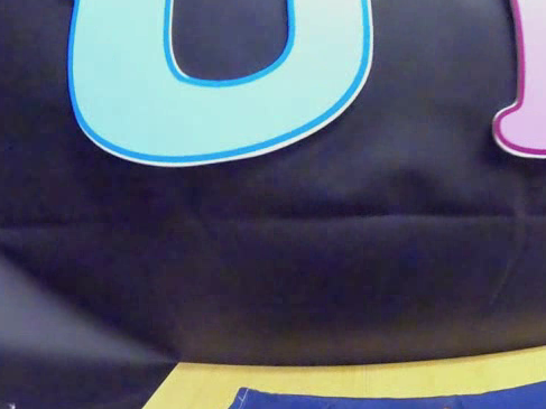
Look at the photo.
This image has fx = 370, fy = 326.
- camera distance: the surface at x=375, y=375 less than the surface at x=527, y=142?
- No.
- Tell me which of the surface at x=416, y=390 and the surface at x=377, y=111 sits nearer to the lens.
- The surface at x=377, y=111.
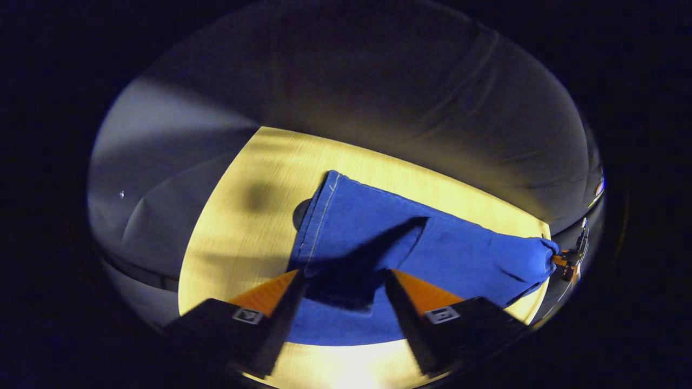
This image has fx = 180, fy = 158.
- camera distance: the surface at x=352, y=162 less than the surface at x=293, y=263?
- No.
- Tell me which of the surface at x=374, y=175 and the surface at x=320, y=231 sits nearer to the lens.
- The surface at x=320, y=231.
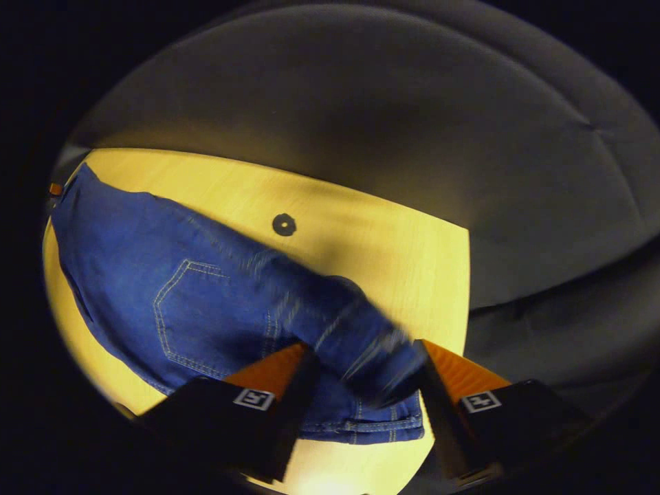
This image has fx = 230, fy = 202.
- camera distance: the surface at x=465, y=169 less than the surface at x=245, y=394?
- No.
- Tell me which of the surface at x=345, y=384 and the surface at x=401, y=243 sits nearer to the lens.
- The surface at x=345, y=384.
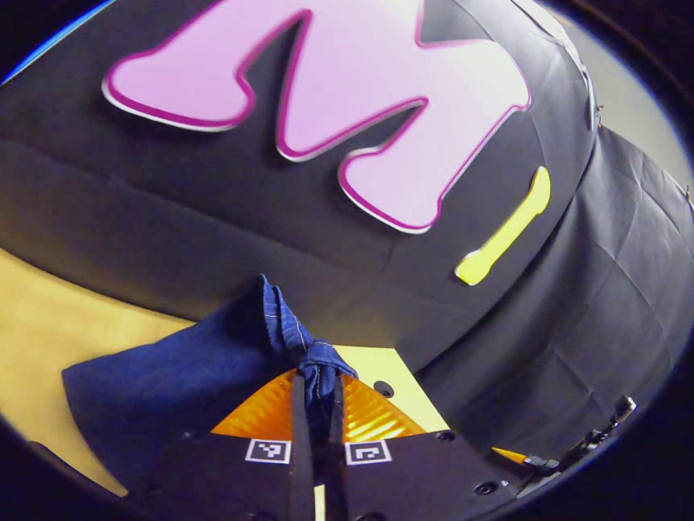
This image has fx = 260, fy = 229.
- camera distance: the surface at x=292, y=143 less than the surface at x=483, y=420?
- Yes.
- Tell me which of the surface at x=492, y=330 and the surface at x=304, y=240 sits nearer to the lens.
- The surface at x=304, y=240.
